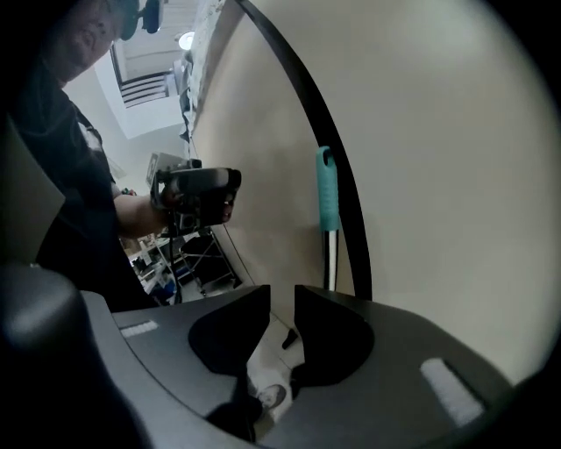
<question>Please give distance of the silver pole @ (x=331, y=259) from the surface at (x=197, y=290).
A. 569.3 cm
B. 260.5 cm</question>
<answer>B</answer>
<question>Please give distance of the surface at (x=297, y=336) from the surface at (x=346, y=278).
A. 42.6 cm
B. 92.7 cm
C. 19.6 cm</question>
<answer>B</answer>
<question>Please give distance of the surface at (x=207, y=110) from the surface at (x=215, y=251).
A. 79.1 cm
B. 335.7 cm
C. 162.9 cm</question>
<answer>C</answer>
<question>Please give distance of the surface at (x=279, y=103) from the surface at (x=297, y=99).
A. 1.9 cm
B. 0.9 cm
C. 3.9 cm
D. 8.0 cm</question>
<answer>C</answer>
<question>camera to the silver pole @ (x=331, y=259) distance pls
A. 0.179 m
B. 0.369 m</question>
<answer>A</answer>
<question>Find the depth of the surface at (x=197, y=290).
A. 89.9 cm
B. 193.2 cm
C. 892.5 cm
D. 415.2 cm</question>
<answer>B</answer>
